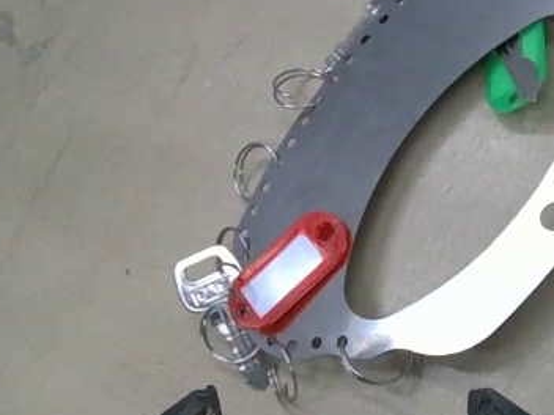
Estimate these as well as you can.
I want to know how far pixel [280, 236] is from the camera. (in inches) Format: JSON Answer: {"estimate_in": 9.3}
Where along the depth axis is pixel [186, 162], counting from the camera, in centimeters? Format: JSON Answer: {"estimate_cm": 30.1}
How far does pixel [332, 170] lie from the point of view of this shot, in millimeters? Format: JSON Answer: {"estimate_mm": 245}
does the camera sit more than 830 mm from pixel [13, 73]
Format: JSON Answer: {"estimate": false}
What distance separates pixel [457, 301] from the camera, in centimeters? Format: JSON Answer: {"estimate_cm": 19.4}
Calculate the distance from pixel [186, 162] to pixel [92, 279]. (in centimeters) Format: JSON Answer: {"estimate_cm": 6.7}
